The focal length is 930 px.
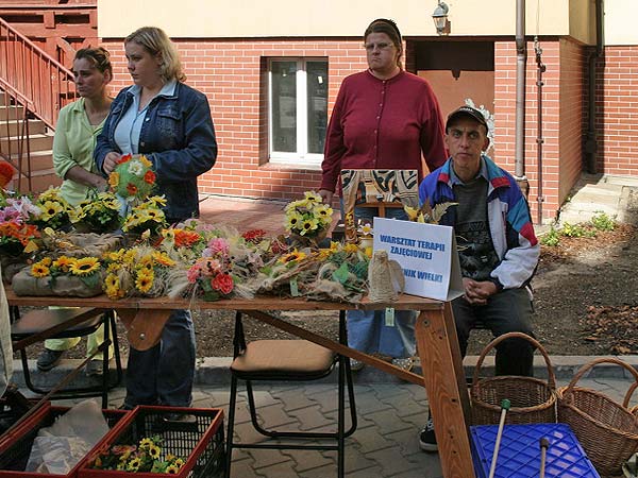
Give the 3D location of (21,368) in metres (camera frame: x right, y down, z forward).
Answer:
(-1.72, 0.75, 5.41)

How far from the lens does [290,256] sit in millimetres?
3605

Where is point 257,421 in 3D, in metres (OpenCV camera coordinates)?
(-0.31, 0.93, 4.79)

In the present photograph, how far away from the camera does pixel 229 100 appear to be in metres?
10.8

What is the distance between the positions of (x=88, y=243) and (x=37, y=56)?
9147 millimetres

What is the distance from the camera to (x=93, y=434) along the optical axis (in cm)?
372

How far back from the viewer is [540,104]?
378 inches

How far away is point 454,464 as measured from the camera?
138 inches

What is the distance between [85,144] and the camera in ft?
17.0

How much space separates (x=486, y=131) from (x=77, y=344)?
10.1ft

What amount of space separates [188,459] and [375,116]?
8.36ft

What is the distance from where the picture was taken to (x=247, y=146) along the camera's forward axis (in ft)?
35.6

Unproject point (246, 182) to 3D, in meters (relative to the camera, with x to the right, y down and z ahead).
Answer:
(-0.85, -0.67, 10.95)

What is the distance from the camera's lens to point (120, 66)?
1108 cm

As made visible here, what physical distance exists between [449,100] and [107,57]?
223 inches

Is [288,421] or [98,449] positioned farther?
[288,421]

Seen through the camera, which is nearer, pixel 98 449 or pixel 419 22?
pixel 98 449

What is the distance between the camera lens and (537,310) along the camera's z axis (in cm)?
661

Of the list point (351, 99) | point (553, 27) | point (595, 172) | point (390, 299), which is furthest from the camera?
point (595, 172)

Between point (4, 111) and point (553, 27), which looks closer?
point (553, 27)

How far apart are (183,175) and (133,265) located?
1077 millimetres

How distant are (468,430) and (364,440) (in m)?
0.89

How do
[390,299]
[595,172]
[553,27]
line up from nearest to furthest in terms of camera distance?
[390,299] < [553,27] < [595,172]
